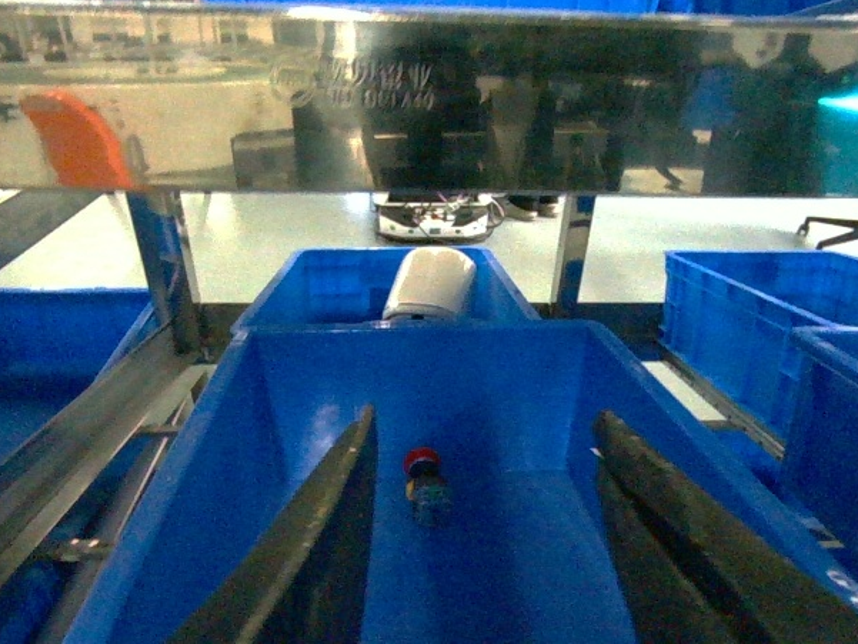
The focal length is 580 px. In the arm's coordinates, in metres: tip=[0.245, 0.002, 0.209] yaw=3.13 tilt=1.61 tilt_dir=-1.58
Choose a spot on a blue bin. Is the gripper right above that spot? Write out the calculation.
Blue bin: at (537, 580)
Going straight down, the gripper lands: below the picture
Gap right in the picture ≈ 0.082 m
Gap up in the picture ≈ 0.243 m
Picture right, in the arm's axes = (cos(yaw), sin(yaw)) = (cos(3.13), sin(3.13)) = (-1.000, 0.012)
Picture up, in the arm's axes = (-sin(yaw), cos(yaw)) = (-0.012, -1.000)
Move = gap right · picture right + gap up · picture up = 0.082 · (-1.000, 0.012) + 0.243 · (-0.012, -1.000) = (-0.085, -0.242) m
Goal = tip + move = (0.245, 0.002) + (-0.085, -0.242) = (0.160, -0.240) m
Distance to move = √((-0.085)² + (-0.242)²) = 0.256 m
Lined up (within 0.02 m)? 0.256 ≥ 0.02, so no
